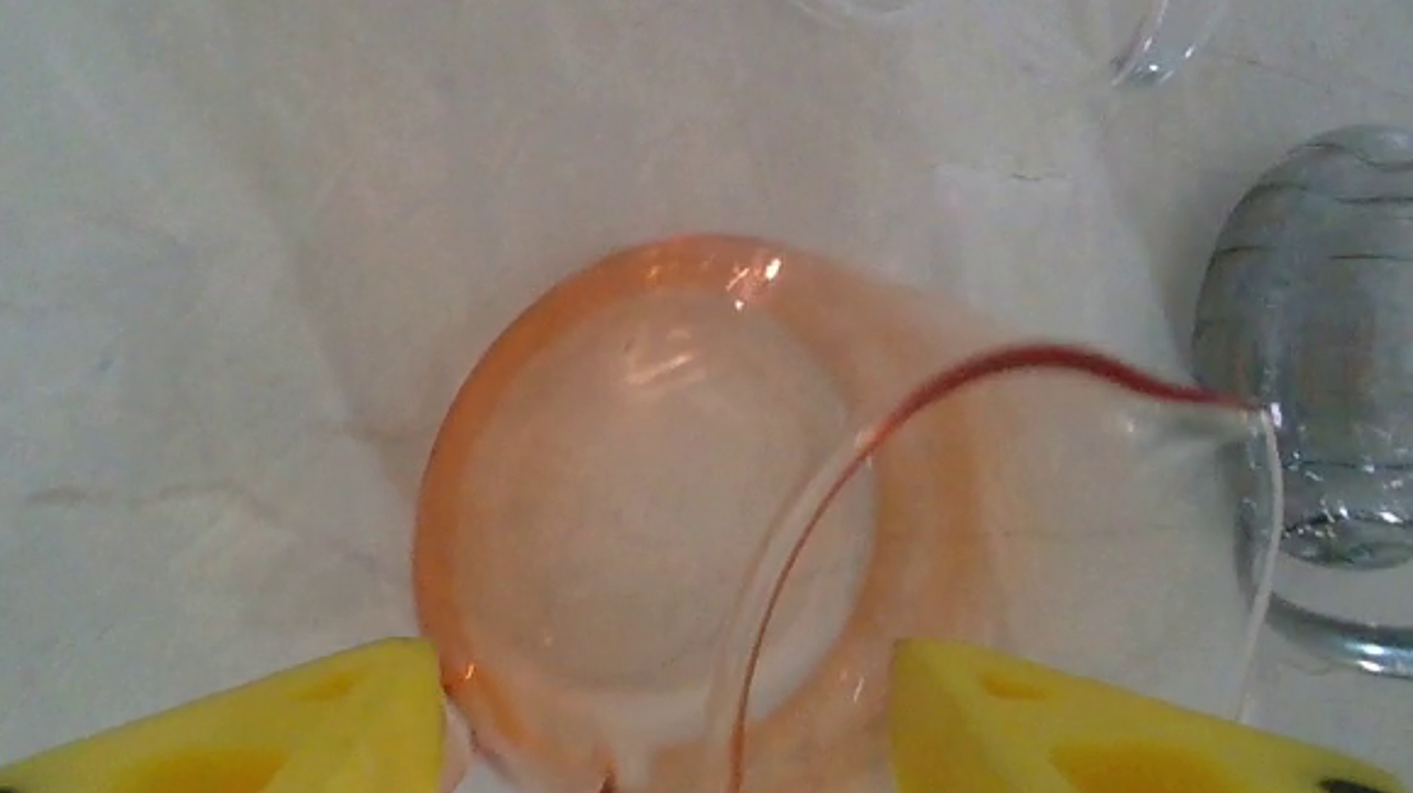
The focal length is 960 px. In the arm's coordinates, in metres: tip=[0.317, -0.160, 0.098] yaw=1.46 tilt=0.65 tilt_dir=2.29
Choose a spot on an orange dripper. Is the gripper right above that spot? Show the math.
Orange dripper: at (635, 496)
Where the gripper would land: (452, 538)
Error right in the picture ≈ 0.034 m
Error up in the picture ≈ 0.005 m
Picture right, in the arm's axes = (cos(yaw), sin(yaw)) = (cos(1.46), sin(1.46)) = (0.111, 0.994)
Picture up, in the arm's axes = (-sin(yaw), cos(yaw)) = (-0.994, 0.111)
Move = error right * picture right + error up * picture up = 0.034 * (0.111, 0.994) + 0.005 * (-0.994, 0.111) = (-0.001, 0.034) m
New position = tip + move = (0.317, -0.160) + (-0.001, 0.034) = (0.316, -0.126) m
Distance to move = sqrt((-0.001)^2 + 0.034^2) = 0.034 m
Lined up (within 0.02 m)? 0.034 >= 0.02, so no
